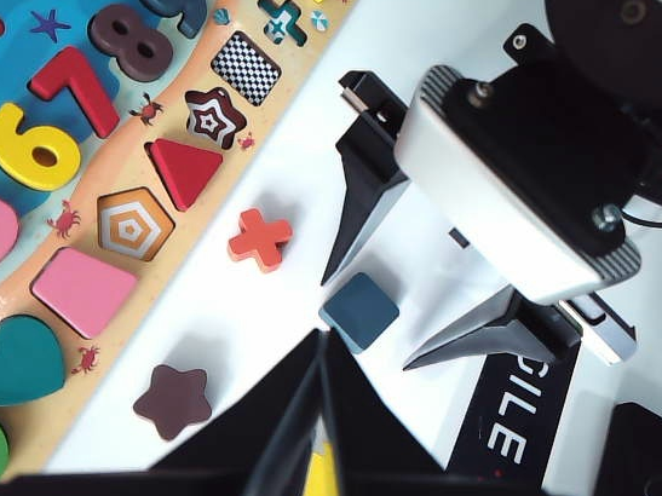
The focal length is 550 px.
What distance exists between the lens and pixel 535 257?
0.461ft

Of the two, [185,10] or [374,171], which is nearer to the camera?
[374,171]

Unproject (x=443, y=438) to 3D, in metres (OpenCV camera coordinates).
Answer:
(0.074, 0.125, 0.354)

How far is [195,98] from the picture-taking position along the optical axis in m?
0.339

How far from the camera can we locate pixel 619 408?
424mm

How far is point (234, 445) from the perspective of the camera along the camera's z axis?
0.073 metres

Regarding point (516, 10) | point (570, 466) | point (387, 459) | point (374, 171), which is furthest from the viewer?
point (516, 10)

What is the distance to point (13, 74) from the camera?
0.287 metres

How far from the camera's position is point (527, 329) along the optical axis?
216mm

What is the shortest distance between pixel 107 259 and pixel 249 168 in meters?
0.104

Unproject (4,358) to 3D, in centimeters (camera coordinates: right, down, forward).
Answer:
(-14.8, 5.0, 25.5)

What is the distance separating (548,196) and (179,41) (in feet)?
0.906

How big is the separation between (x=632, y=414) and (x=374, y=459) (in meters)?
0.431

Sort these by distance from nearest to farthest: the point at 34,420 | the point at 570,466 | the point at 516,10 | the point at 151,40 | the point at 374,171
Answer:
1. the point at 374,171
2. the point at 34,420
3. the point at 151,40
4. the point at 570,466
5. the point at 516,10

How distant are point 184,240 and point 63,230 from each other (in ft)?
0.200

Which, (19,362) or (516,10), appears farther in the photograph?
(516,10)

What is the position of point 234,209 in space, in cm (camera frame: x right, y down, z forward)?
(-5.9, -2.3, 33.7)

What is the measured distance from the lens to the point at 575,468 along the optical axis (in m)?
0.398

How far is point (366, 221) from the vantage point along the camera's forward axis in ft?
0.821

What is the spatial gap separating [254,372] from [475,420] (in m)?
0.172

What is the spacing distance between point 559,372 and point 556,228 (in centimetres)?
33.3

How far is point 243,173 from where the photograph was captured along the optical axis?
0.347m

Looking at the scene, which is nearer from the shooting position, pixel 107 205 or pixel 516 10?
pixel 107 205
